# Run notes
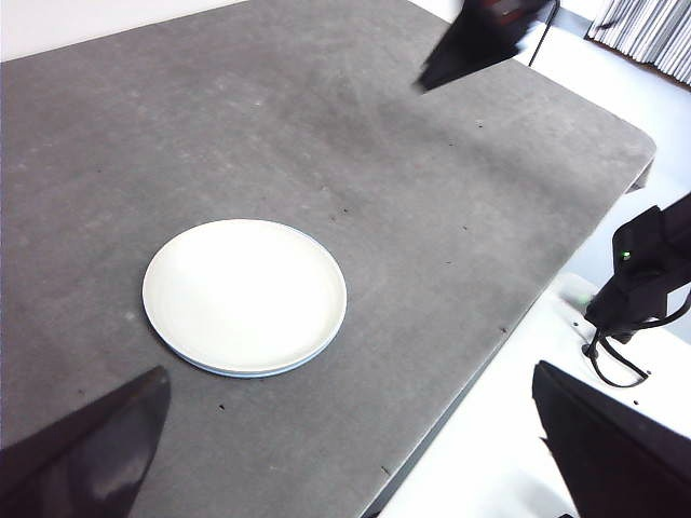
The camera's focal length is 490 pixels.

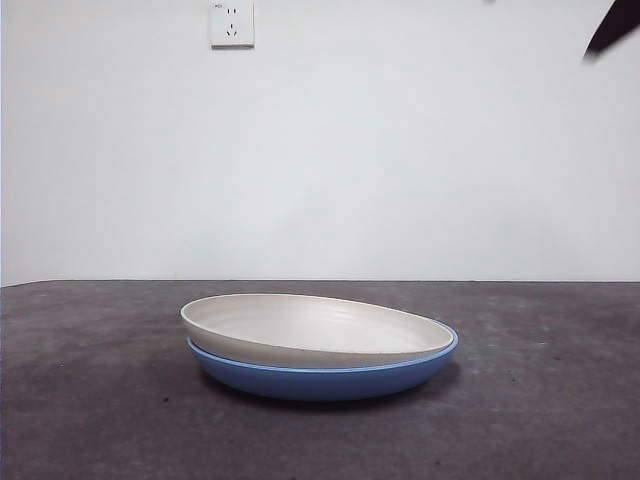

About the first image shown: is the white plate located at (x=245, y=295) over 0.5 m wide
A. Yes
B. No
B.
